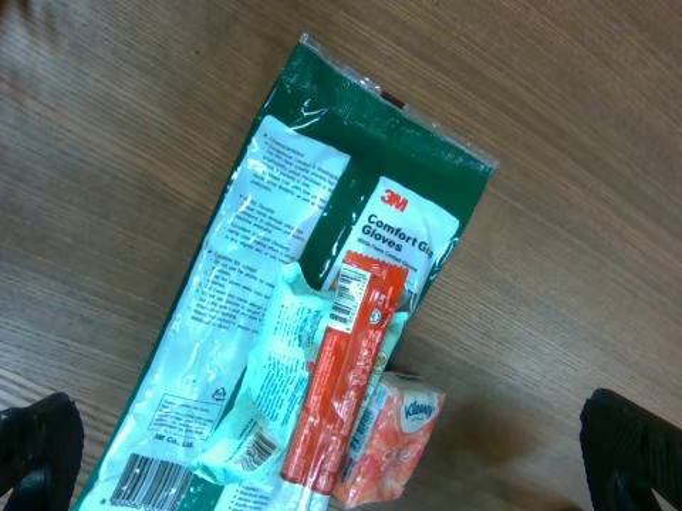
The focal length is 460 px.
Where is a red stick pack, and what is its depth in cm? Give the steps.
Position in the image: (371, 278)
Endpoints: (316, 365), (367, 382)
Span in the image = √((367 - 316)² + (382 - 365)²) = 54 px
Real span ≈ 2.7 cm
Depth = focal length × real span / span in the image = 460 × 2.7 / 54 = 23.0 cm
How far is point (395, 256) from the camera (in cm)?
26.7
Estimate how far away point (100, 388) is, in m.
0.252
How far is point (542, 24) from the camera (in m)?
0.291
